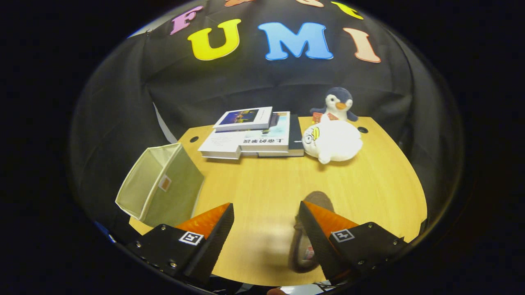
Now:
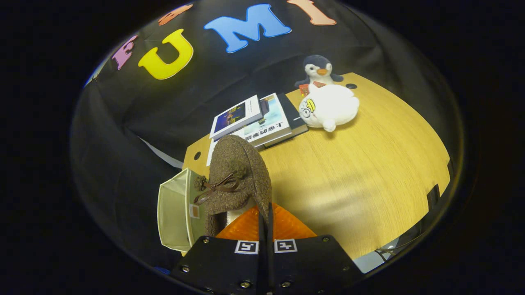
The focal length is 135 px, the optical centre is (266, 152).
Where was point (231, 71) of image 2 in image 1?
[263, 77]
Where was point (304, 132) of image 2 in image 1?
[299, 156]
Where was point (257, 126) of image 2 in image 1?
[259, 134]
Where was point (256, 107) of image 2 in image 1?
[267, 118]
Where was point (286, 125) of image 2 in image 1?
[285, 143]
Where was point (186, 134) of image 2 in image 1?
[194, 115]
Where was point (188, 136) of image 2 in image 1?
[195, 118]
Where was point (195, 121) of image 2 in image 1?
[207, 108]
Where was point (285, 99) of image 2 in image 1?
[295, 120]
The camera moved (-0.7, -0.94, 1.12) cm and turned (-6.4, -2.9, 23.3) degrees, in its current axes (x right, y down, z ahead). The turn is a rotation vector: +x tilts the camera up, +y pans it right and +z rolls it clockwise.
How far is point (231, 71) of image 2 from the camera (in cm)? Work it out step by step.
Same point in image 1: (263, 77)
Lens distortion: too large to triangulate
Depth ≈ 53.9 cm
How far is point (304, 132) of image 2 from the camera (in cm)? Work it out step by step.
Same point in image 1: (299, 156)
Lens distortion: small
Corrected for the turn = (299, 156) rotated by (6.4, 2.9, -23.3) degrees = (302, 126)
Shift in y = 126 − 132 = -6 px, too small to triangulate
Depth ≈ 43.0 cm
